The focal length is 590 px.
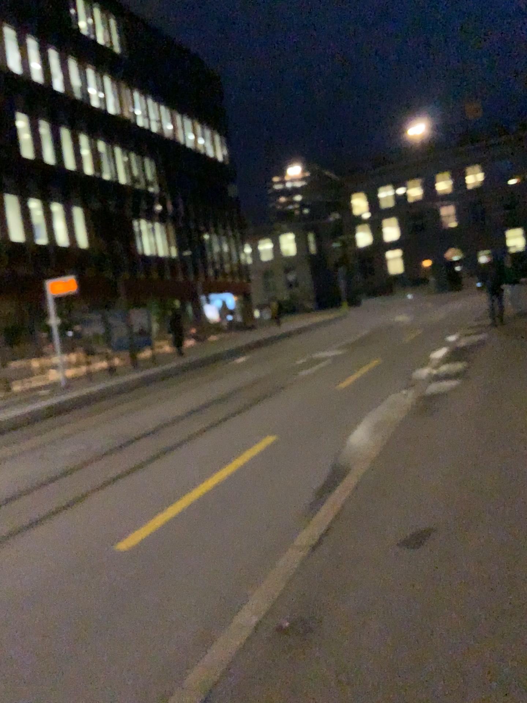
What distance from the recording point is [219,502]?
4.90m

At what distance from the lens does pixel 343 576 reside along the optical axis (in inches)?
123

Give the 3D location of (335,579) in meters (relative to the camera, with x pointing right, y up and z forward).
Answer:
(0.38, -1.24, 3.11)

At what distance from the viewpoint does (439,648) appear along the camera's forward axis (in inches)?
94.6

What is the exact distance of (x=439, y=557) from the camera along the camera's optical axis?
3.16 metres

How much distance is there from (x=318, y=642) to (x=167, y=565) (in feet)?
5.09

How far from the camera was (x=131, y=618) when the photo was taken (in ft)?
10.7

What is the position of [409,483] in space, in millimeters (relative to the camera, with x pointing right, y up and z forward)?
(1084, -1030, 4383)

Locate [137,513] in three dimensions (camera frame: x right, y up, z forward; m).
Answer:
(-1.04, -1.40, 4.91)

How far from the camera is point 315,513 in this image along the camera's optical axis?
418 cm

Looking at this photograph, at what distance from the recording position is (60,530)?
188 inches

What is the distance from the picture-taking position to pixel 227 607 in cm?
322

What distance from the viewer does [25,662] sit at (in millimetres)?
2963

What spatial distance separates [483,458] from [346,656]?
2595 millimetres
